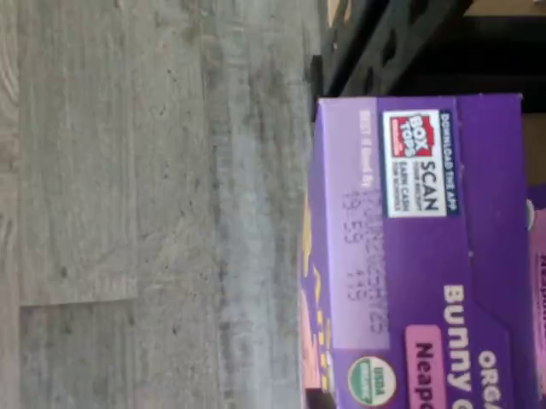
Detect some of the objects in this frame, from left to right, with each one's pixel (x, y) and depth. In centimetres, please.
- black metal shelf: [368, 45]; 25.3 cm
- black metal shelf: [477, 54]; 29.8 cm

